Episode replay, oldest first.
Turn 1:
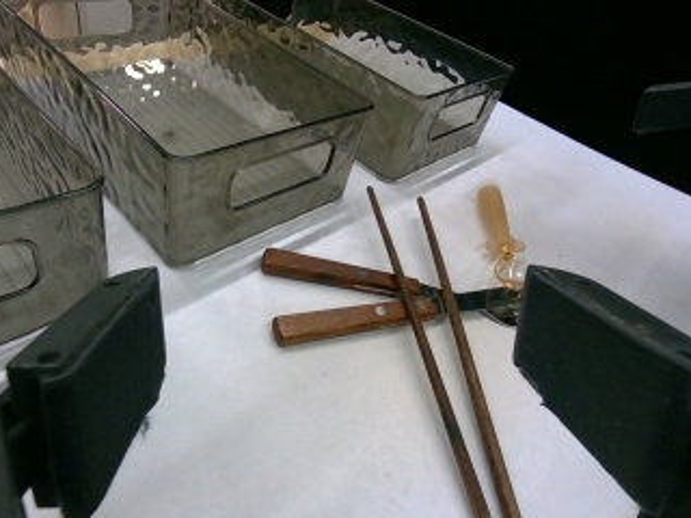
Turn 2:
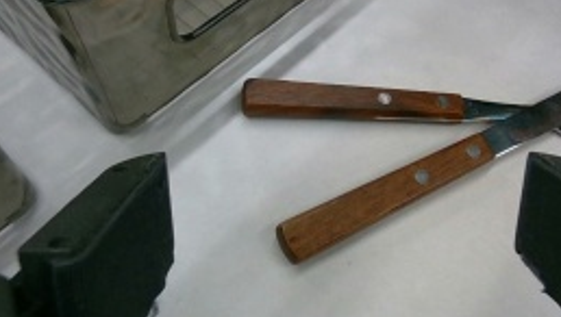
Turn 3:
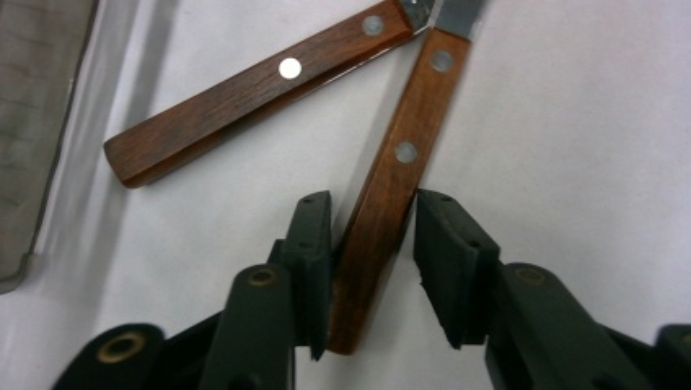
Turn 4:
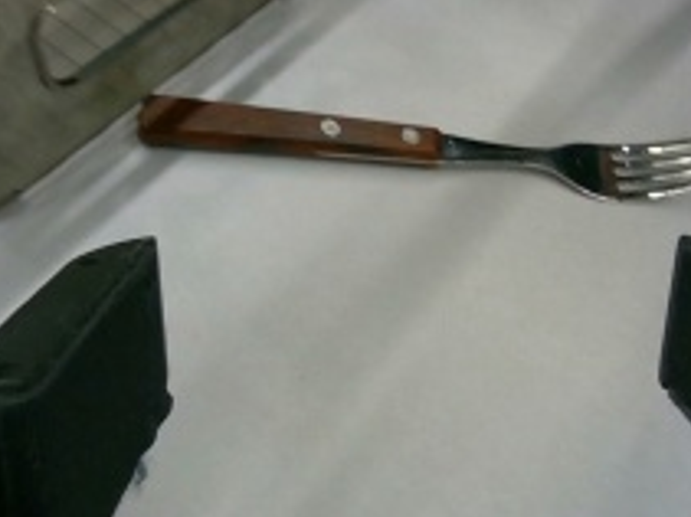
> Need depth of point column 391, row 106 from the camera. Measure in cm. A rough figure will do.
around 25cm
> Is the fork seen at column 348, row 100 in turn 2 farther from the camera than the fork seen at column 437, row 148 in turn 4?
no
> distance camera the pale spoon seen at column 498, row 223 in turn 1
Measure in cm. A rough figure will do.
around 37cm
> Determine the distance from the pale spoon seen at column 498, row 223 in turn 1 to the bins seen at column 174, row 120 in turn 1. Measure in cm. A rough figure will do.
around 27cm
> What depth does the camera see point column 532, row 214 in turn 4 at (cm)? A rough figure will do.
around 24cm
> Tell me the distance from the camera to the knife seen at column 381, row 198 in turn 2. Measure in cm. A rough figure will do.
around 18cm
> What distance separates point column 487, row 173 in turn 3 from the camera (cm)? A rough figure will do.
around 11cm
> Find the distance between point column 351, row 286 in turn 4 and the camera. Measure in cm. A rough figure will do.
around 22cm
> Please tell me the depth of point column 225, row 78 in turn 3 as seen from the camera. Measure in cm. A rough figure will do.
around 11cm
